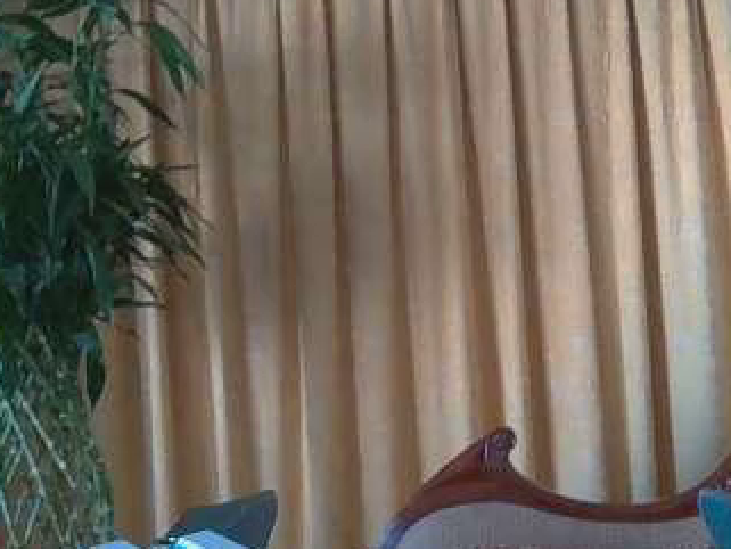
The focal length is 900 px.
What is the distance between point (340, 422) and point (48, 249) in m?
1.005

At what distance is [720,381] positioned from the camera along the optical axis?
7.836 feet

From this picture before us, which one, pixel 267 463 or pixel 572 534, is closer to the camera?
pixel 572 534

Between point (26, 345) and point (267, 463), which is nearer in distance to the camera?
point (26, 345)

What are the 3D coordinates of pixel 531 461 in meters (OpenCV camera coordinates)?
(0.466, 0.524, 2.469)

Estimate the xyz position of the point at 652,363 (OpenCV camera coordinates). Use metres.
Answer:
(0.804, 0.249, 2.448)

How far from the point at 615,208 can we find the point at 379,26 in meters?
0.874

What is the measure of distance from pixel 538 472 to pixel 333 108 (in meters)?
1.210

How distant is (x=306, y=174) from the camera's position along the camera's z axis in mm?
2674

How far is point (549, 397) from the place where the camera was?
8.208 feet

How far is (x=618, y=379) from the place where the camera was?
96.73 inches

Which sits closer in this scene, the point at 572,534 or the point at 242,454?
the point at 572,534

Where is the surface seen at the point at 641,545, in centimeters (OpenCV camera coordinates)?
(57.0, 56.2, 179.8)

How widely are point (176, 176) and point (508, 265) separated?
3.355ft

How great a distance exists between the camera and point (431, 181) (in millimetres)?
2603

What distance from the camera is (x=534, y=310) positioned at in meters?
2.527

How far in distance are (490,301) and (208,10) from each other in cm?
121.7

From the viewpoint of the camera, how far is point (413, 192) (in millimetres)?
2612

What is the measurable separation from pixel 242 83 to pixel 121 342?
84.6 centimetres

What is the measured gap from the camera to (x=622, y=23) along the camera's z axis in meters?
2.528

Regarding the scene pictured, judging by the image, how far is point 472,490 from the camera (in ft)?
6.442
